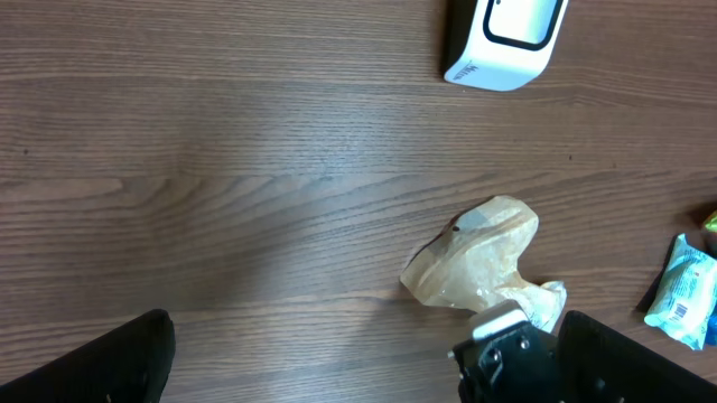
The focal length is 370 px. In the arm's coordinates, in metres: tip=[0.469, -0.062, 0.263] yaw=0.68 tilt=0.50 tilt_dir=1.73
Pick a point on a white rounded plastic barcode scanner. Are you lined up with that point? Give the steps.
White rounded plastic barcode scanner: pixel (504, 29)
Spot straight below the gripper: (287, 228)
Offset right in the picture ≈ 0.186 m
Offset up in the picture ≈ 0.184 m
Picture right, in the arm's axes = (cos(yaw), sin(yaw)) = (cos(0.68), sin(0.68)) = (0.778, 0.629)
Picture up, in the arm's axes = (-sin(yaw), cos(yaw)) = (-0.629, 0.778)
Move = offset right · picture right + offset up · picture up = 0.186 · (0.778, 0.629) + 0.184 · (-0.629, 0.778) = (0.029, 0.260) m
New position = tip + move = (0.469, -0.062) + (0.029, 0.260) = (0.498, 0.198) m
Length of the move = √(0.029² + 0.260²) = 0.262 m
Lined up (within 0.02 m)? 0.262 ≥ 0.02, so no
